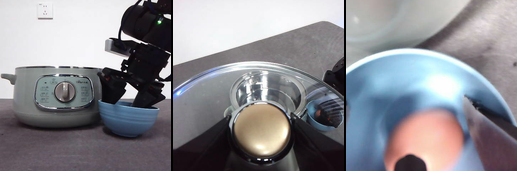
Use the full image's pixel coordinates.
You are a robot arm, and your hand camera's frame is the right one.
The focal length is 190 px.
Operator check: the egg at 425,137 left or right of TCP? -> right
